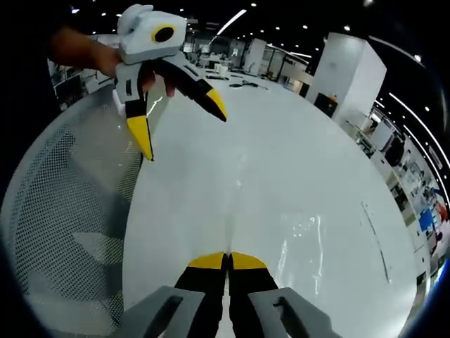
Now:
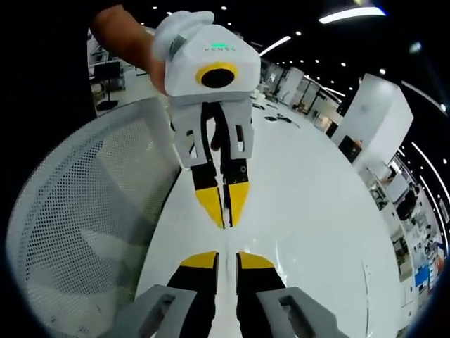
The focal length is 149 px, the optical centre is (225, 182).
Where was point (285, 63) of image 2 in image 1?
[246, 35]
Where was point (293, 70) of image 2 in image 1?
[255, 41]
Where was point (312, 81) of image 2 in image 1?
[276, 48]
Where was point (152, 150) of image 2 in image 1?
[120, 131]
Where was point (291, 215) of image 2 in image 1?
[271, 163]
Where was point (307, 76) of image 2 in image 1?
[270, 44]
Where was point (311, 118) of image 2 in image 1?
[282, 84]
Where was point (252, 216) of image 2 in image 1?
[229, 170]
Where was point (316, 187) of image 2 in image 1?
[294, 137]
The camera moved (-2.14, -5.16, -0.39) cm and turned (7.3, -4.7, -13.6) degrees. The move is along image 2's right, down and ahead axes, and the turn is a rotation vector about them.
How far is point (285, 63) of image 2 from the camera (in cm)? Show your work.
Match in image 1: (246, 35)
Lens distortion: too large to triangulate
Depth ~ 436.0 cm
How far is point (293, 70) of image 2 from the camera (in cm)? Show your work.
Match in image 1: (255, 41)
Lens distortion: too large to triangulate
Depth ~ 437.2 cm
